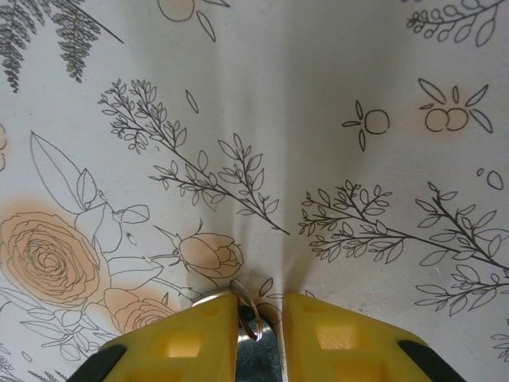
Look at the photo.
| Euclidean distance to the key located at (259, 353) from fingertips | 2 centimeters |
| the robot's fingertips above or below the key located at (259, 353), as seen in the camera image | above |
